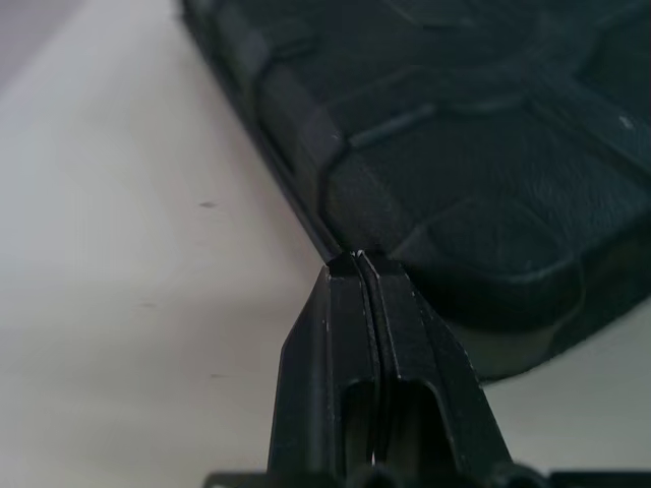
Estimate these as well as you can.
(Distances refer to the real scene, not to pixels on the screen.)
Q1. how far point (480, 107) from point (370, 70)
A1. 3.4cm

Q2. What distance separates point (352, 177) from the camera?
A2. 10.2cm

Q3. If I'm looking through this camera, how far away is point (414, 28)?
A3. 13.4cm

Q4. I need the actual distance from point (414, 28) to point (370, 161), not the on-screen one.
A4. 6.4cm

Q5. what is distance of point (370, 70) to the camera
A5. 12.0cm

